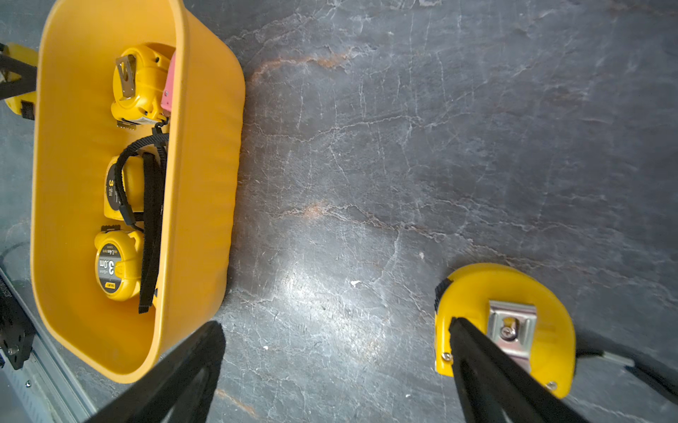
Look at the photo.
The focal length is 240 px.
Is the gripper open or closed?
Open
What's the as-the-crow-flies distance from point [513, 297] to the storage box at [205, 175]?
0.191 m
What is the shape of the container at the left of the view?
Elongated rectangle with rounded corners
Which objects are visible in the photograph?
Tape measures, a yellow bin, black straps, a pink item, gripper fingers and a metal rail
